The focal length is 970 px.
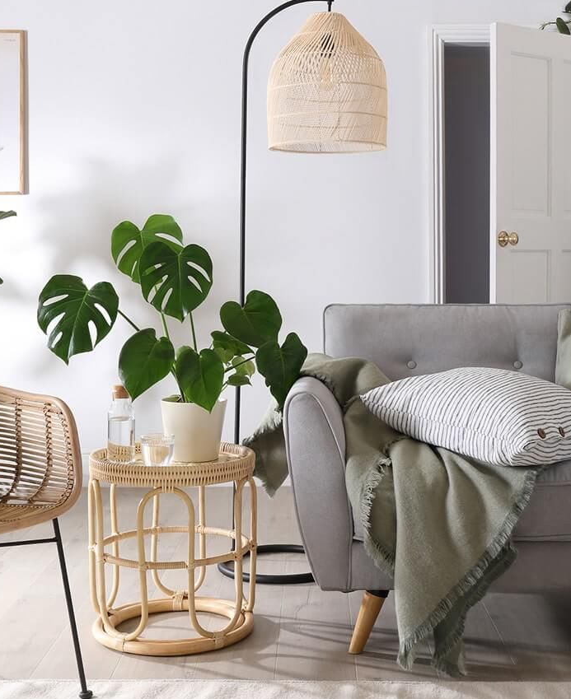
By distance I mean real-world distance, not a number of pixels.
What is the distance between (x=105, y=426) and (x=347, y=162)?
1.64 meters

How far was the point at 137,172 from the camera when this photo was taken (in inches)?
174

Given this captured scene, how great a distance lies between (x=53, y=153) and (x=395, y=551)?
2.91m

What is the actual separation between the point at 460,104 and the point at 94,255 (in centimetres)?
238

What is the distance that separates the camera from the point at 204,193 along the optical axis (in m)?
4.42

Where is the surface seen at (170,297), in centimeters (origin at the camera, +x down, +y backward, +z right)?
(-12, -232, -27)

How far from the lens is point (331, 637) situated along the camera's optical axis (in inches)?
97.7

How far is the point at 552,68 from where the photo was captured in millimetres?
4193

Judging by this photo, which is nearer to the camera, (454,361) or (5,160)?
(454,361)

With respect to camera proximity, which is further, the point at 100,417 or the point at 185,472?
the point at 100,417

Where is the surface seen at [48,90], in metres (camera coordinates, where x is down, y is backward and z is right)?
(-1.15, -4.41, -1.06)

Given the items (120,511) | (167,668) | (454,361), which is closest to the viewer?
(167,668)

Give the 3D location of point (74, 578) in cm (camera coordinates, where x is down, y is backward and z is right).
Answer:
(73, -306, -67)

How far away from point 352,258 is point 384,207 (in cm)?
27

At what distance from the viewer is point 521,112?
13.5ft

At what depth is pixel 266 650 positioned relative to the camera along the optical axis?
7.81 feet

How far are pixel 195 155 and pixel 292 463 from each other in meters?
2.44

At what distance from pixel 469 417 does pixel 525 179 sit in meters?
2.15

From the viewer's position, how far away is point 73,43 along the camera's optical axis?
14.4 ft

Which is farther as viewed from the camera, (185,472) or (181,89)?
(181,89)

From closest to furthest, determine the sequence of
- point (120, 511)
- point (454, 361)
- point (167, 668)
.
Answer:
point (167, 668), point (454, 361), point (120, 511)

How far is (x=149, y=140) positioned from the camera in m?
4.41

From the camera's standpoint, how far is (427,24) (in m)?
4.39
